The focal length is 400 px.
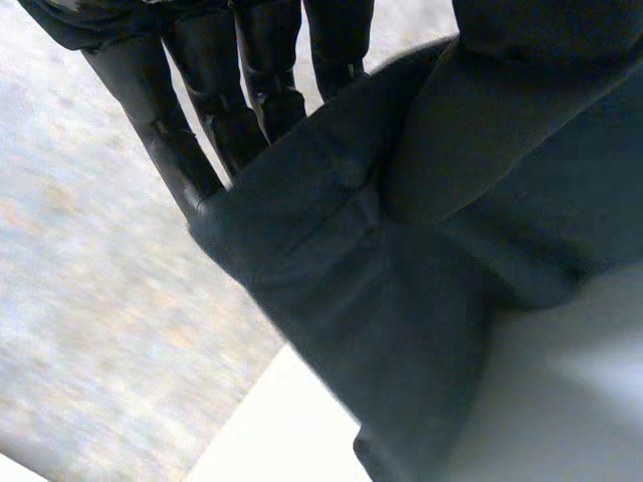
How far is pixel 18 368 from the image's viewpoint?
0.56 metres

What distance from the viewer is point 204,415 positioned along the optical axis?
2.025ft

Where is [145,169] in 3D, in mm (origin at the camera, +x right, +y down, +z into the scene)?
(-270, -115, 598)

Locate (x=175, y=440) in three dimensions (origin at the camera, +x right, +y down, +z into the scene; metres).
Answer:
(-0.228, 0.304, 0.607)

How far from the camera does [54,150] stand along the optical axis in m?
0.57

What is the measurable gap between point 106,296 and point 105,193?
154mm

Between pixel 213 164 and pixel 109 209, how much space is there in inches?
6.65

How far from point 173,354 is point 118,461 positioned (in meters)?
0.17

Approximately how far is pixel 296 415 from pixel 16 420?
1.392 feet

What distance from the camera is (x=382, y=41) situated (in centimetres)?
69.5

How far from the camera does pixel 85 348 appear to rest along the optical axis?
1.893 feet

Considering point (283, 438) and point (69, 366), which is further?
point (69, 366)

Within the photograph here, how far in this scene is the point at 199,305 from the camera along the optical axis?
617 millimetres

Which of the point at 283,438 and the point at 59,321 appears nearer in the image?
the point at 283,438

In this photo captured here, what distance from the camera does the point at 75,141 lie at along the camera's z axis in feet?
1.89

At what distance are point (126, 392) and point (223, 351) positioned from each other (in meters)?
0.15

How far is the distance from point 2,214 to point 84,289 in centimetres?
15.1

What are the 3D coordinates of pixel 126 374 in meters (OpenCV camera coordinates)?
(-0.296, 0.196, 0.590)

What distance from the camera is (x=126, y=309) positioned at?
1.937ft

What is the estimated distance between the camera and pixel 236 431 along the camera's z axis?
56.3cm
